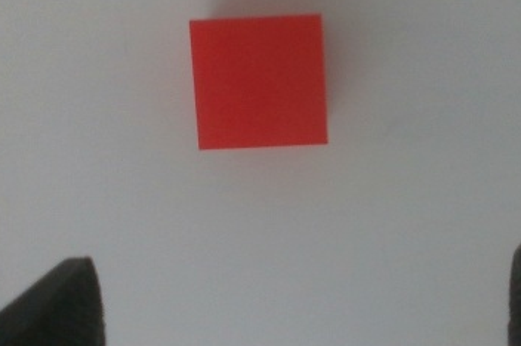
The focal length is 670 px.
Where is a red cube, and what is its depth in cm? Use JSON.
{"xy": [259, 82], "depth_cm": 24.5}
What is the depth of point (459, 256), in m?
0.301
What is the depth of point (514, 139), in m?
0.294
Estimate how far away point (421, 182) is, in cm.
29.7
